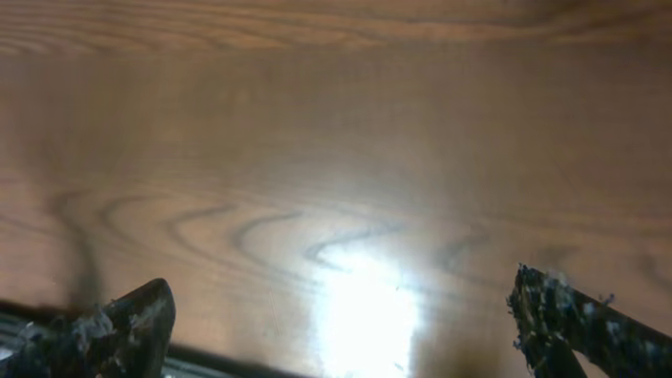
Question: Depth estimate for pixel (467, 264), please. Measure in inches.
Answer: Somewhere near 13.5 in.

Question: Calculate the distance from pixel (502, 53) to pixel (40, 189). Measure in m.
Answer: Just about 0.626 m.

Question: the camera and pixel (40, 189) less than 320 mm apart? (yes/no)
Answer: No.

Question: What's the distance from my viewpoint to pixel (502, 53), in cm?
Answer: 31.3 cm, roughly.

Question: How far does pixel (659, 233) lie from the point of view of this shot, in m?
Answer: It's 0.295 m away.

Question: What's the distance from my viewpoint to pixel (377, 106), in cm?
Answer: Maybe 34.9 cm.

